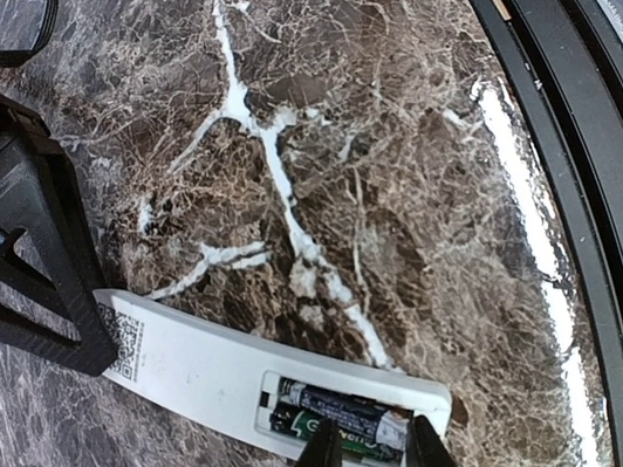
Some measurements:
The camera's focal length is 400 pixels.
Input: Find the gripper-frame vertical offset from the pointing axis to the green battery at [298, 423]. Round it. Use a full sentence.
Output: The up/down move of the end effector in its own frame that lines it up with the green battery at [298, 423] is 2cm down.
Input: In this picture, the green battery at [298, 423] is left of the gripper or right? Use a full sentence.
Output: Relative to the end effector, the green battery at [298, 423] falls on the left.
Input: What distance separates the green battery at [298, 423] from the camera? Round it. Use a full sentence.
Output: The camera is separated from the green battery at [298, 423] by 12cm.
